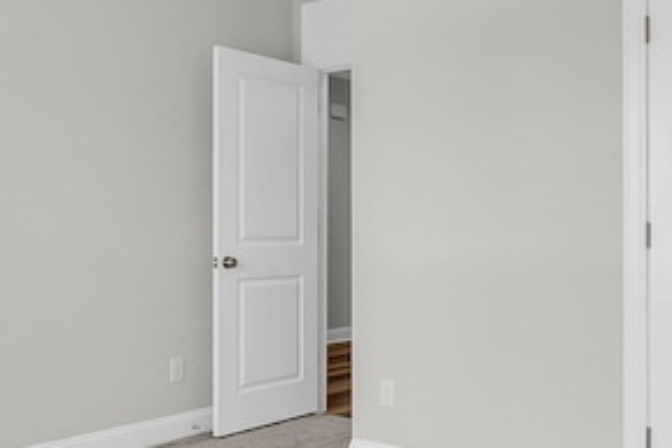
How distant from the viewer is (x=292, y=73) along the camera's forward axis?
16.1 feet

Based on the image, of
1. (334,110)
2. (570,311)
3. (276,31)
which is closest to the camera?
(570,311)

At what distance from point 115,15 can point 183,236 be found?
47.0 inches

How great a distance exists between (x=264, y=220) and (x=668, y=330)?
8.14ft

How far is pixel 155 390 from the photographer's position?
4.46 meters

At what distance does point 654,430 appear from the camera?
2.90 metres

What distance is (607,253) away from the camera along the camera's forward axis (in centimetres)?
305

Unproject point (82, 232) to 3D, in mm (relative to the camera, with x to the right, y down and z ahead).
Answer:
(-1214, 41, 4175)

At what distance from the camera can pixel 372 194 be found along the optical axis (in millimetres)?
3871

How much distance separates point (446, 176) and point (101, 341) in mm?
1932

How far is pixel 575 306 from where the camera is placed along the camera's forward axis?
3.14 meters

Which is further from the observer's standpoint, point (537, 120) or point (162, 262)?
point (162, 262)

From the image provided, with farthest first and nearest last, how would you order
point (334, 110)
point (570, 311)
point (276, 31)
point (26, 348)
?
point (334, 110) > point (276, 31) > point (26, 348) > point (570, 311)

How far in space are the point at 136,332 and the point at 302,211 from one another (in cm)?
119

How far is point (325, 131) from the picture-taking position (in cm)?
517

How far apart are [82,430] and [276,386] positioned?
3.56ft

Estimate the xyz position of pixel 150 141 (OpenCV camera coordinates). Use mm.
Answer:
(-956, -433, 4474)

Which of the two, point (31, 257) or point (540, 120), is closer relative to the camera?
point (540, 120)

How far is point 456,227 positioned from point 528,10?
3.11 feet

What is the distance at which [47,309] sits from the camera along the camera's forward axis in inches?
159

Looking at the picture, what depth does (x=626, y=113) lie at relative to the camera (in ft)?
9.76

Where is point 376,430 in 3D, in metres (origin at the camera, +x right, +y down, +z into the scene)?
(0.20, 0.95, 3.81)

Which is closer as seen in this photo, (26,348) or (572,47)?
(572,47)
